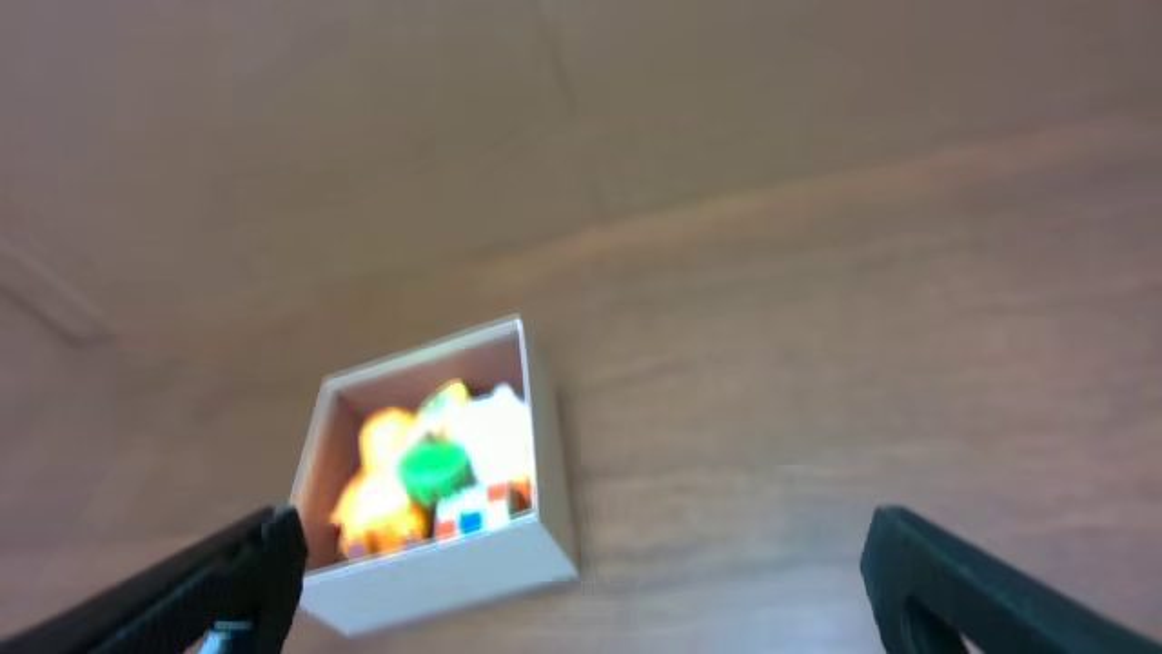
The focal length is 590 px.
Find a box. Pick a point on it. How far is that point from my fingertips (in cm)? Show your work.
Where the fingertips would meet: at (574, 541), depth ≈ 9.5 cm
Box: at (373, 593), depth ≈ 40.6 cm
Ahead = object depth - fingertip depth = 40.6 - 9.5 = 31.1 cm
Right of the fingertips ≈ -14.0 cm
Down from the fingertips ≈ 15.1 cm
Straight-line distance = √(ahead² + right² + down²) = √(31.1² + (-14.0)² + 15.1²) = 37.3 cm
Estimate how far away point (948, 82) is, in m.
0.607
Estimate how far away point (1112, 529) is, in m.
0.346
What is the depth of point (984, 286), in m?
0.499
